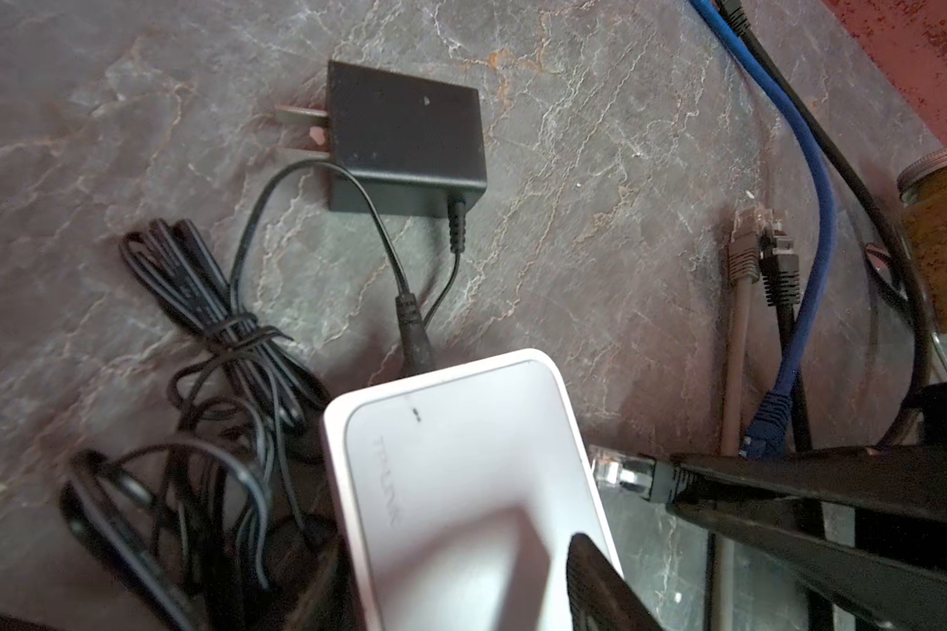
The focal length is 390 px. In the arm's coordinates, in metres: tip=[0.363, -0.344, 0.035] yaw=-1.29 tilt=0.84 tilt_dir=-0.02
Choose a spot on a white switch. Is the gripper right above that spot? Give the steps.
White switch: pixel (464, 484)
Going straight down, the gripper lands at: (452, 561)
Gap right in the image: about 0.003 m
Gap up in the image: about 0.016 m
Image right, in the arm's axes = (cos(yaw), sin(yaw)) = (cos(-1.29), sin(-1.29)) = (0.277, -0.961)
Image up, in the arm's axes = (-sin(yaw), cos(yaw)) = (0.961, 0.277)
Move = gap right * image right + gap up * image up = 0.003 * (0.277, -0.961) + 0.016 * (0.961, 0.277) = (0.016, 0.002) m
New position = tip + move = (0.363, -0.344) + (0.016, 0.002) = (0.379, -0.342) m
Length of the move = sqrt(0.016^2 + 0.002^2) = 0.016 m
Lined up (within 0.02 m)? 0.016 < 0.02, so yes
